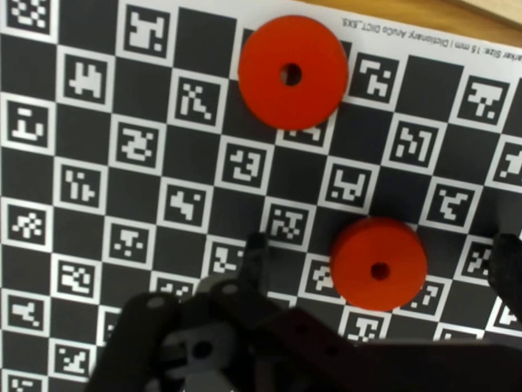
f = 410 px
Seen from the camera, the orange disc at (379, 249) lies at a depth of 150 mm.
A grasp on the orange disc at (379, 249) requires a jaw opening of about 35 mm.
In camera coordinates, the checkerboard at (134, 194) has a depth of 160 mm.
